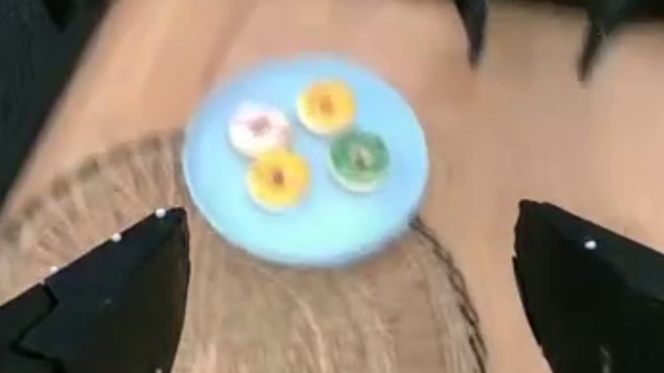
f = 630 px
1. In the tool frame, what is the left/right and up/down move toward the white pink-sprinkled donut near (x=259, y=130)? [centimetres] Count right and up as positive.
[-3.4, -12.3]
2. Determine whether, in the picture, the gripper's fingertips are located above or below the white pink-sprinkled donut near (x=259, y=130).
Below.
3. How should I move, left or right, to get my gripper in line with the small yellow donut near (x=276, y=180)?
left
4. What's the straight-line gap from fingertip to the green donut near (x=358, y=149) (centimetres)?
36.2
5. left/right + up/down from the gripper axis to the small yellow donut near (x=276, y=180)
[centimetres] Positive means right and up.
[-2.0, -14.8]
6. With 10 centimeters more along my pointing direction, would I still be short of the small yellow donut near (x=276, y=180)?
Yes.
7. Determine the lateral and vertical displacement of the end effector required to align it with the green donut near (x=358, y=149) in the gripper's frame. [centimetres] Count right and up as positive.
[4.0, -13.2]
